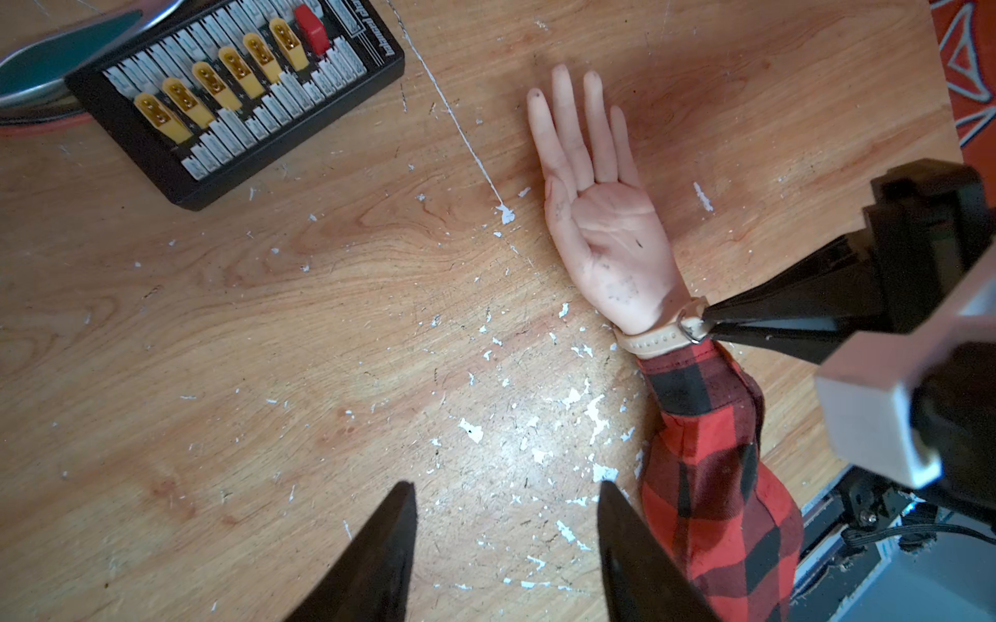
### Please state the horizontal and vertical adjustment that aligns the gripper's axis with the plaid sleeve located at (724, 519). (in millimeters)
Move 143mm to the right and 133mm down.

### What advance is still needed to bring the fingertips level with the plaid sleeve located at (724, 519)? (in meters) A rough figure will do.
The plaid sleeve located at (724, 519) is 0.08m ahead.

